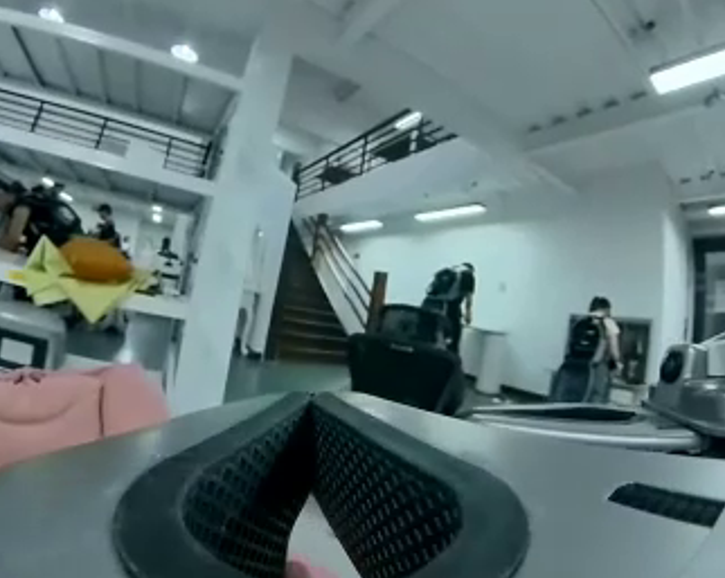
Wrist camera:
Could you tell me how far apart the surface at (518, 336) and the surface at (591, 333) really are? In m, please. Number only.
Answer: 1.67
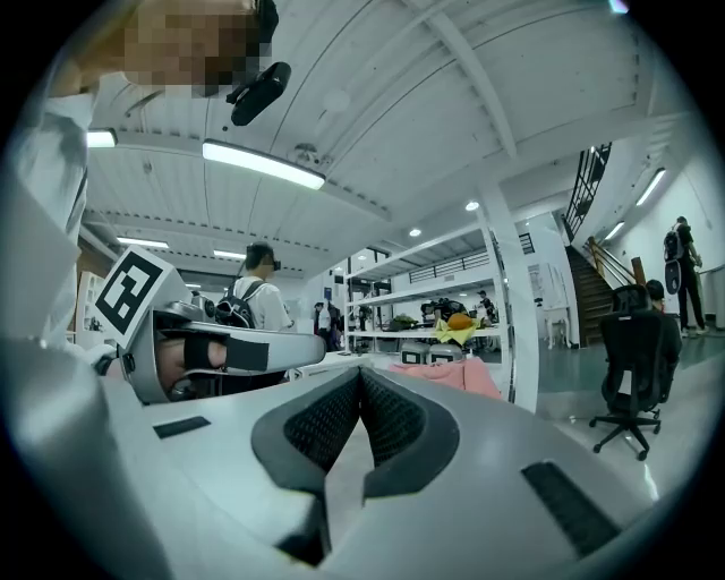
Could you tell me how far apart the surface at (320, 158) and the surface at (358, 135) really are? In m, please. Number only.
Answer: 0.47
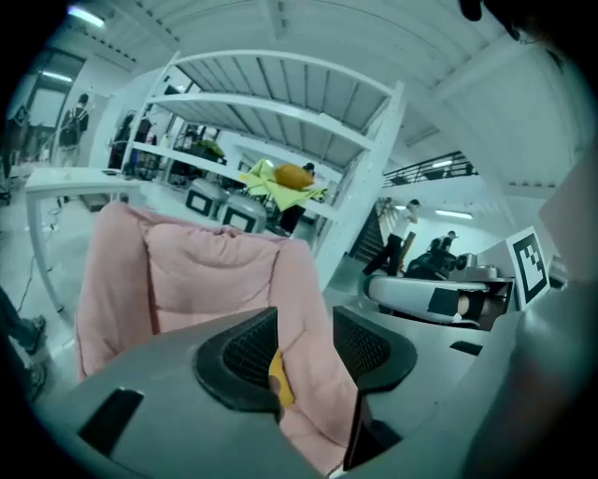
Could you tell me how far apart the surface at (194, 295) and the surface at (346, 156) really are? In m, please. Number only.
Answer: 1.11
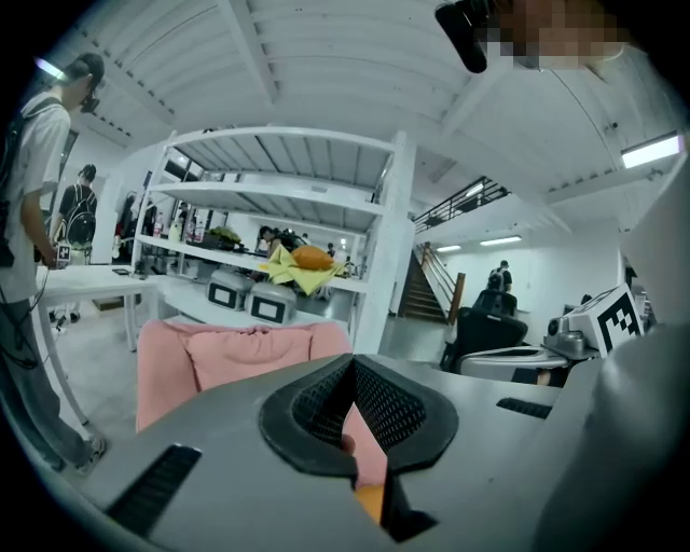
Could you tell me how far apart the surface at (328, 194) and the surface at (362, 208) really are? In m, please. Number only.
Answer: 0.19
